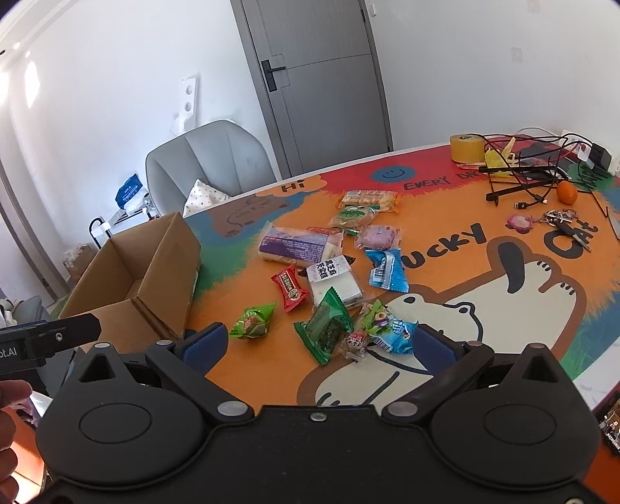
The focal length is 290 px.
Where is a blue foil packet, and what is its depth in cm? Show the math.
Position in the image: (388, 273)
Endpoints: (384, 251), (389, 290)
Size in the image = sqrt((389 - 384)^2 + (290 - 251)^2) = 39 px
Actual size ≈ 4.4 cm
Depth = focal length * actual size / size in the image = 290 * 4.4 / 39 = 32.7 cm
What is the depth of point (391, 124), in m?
1.85
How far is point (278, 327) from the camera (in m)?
0.31
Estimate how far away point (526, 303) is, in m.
0.24
